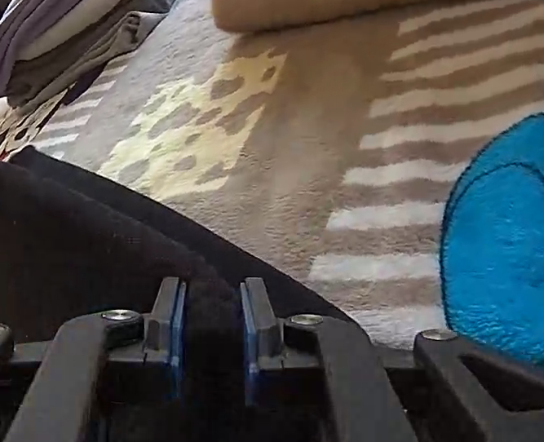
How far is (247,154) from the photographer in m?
0.333

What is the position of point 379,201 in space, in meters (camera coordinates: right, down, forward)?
(0.044, -0.007, 0.246)

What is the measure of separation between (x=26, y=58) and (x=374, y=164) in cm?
52.1

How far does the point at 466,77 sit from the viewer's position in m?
0.265

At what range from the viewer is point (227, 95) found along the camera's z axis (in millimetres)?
399

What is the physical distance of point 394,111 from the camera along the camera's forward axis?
0.919 ft

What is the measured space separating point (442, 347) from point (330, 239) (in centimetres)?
16.1

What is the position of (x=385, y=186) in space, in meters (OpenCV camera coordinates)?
(0.047, -0.014, 0.250)

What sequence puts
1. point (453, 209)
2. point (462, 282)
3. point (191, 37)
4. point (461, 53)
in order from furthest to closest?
1. point (191, 37)
2. point (461, 53)
3. point (453, 209)
4. point (462, 282)

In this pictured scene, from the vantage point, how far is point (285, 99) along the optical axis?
0.349 metres

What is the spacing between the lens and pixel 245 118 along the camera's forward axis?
362 mm

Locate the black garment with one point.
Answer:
[72, 243]

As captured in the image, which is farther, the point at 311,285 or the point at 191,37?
the point at 191,37

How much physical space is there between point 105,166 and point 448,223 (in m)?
0.285

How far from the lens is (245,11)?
0.407m

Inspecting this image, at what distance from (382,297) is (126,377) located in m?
0.137

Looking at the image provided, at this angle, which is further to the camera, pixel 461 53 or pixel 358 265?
pixel 461 53

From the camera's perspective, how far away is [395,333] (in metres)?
0.199
